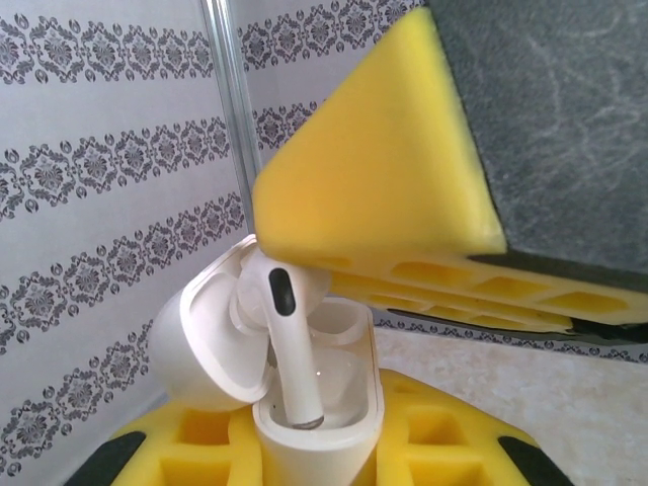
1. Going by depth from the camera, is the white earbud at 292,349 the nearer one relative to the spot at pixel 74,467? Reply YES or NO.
YES
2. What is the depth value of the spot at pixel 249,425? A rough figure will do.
78 millimetres
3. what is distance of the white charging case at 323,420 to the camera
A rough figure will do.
73 millimetres
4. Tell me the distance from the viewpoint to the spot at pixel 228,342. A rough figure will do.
77 millimetres
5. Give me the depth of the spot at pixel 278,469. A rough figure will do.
71 millimetres
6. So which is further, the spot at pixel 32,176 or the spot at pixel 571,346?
The spot at pixel 571,346
